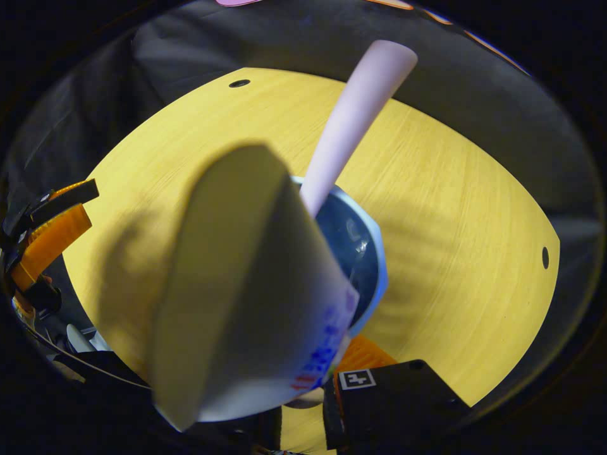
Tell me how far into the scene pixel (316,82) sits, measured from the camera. 33.5 cm
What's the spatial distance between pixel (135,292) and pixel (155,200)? 15.0 cm
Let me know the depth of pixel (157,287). 18.8 cm
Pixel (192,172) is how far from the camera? 24.7 cm
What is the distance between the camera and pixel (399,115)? 28.8 cm
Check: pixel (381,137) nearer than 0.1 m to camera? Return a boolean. false
